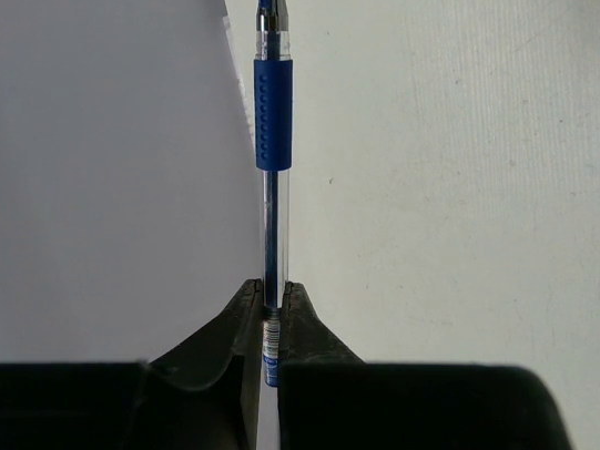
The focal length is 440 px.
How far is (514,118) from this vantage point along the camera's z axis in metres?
0.29

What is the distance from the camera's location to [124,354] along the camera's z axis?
23.31 inches

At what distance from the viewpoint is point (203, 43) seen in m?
0.62

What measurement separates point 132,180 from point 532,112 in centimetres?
48.1

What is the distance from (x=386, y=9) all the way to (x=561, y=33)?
14.5 cm

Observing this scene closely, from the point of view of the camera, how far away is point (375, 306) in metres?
0.49

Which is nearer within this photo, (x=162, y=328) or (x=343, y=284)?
(x=343, y=284)

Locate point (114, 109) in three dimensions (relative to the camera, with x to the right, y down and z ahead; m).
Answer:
(-0.241, -0.151, 0.565)

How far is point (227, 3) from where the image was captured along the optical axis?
0.58m

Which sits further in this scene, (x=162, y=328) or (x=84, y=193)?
(x=162, y=328)

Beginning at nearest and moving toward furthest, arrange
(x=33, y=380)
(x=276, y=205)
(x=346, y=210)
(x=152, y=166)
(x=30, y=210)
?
(x=33, y=380)
(x=276, y=205)
(x=346, y=210)
(x=30, y=210)
(x=152, y=166)

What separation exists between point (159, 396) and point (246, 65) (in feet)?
1.96

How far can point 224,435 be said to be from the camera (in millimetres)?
62

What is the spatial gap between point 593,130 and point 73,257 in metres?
0.56

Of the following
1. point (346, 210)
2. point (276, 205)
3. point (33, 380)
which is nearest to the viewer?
point (33, 380)

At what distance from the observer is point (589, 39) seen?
9.39 inches

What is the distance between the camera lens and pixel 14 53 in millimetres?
506

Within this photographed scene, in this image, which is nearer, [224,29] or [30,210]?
[30,210]

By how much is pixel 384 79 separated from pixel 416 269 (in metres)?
0.17

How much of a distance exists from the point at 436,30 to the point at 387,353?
0.34 metres

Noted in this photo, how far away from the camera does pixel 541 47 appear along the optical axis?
260mm

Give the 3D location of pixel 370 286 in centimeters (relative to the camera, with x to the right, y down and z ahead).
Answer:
(7.9, 6.9, 48.6)

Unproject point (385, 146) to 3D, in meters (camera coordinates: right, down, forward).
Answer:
(0.077, -0.071, 0.399)
